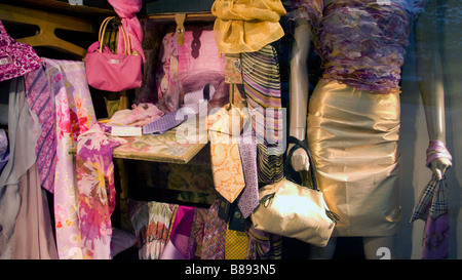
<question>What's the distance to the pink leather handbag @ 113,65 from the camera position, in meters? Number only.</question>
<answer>1.65</answer>
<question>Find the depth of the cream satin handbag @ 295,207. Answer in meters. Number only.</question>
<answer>1.36</answer>
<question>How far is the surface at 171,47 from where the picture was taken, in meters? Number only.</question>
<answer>1.73</answer>
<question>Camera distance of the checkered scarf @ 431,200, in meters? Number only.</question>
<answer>1.42</answer>
